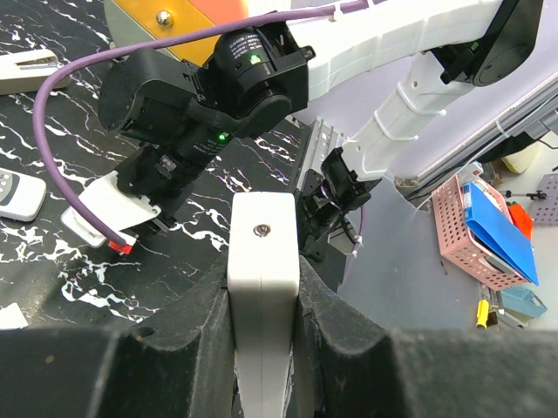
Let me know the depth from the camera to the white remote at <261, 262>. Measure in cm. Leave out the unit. 10.2
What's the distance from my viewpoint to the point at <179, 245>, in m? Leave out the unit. 0.499
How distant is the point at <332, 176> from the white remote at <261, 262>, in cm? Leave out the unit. 50.1
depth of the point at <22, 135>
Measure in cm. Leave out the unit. 46.0
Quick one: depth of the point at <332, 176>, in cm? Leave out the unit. 59.1
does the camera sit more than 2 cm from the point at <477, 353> Yes
